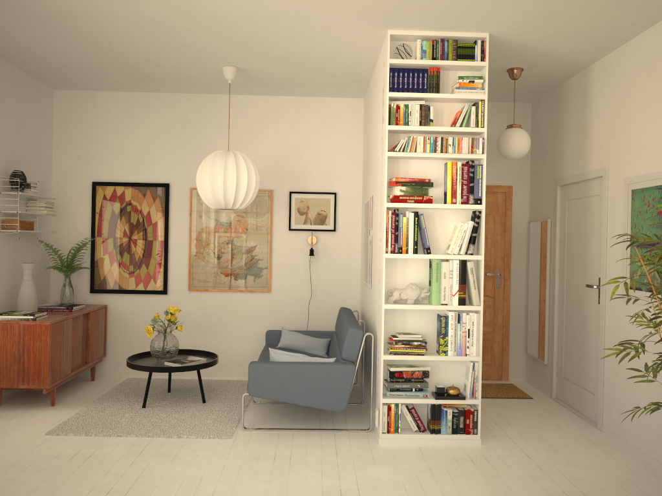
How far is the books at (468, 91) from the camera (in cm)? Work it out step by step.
Edge pixels: (451, 91), (485, 91)
Actual size ≈ 24.3 cm
Size in the image = 485 - 451 = 34 px
Focal length ≈ 570 px
Depth = focal length × actual size / size in the image = 570 × 24.3 / 34 = 407.4 cm
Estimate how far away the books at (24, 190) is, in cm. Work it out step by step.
Edge pixels: (11, 190), (38, 191)
Actual size ≈ 23.8 cm
Size in the image = √((38 - 11)² + (191 - 190)²) = 27 px
Depth = focal length × actual size / size in the image = 570 × 23.8 / 27 = 502.4 cm
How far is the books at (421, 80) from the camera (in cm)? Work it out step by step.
Edge pixels: (420, 68), (420, 92)
Actual size ≈ 17.5 cm
Size in the image = 92 - 68 = 24 px
Depth = focal length × actual size / size in the image = 570 × 17.5 / 24 = 415.6 cm
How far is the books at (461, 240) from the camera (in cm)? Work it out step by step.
Edge pixels: (468, 221), (454, 254)
Actual size ≈ 25.6 cm
Size in the image = √((468 - 454)² + (254 - 221)²) = 36 px
Depth = focal length × actual size / size in the image = 570 × 25.6 / 36 = 405.3 cm
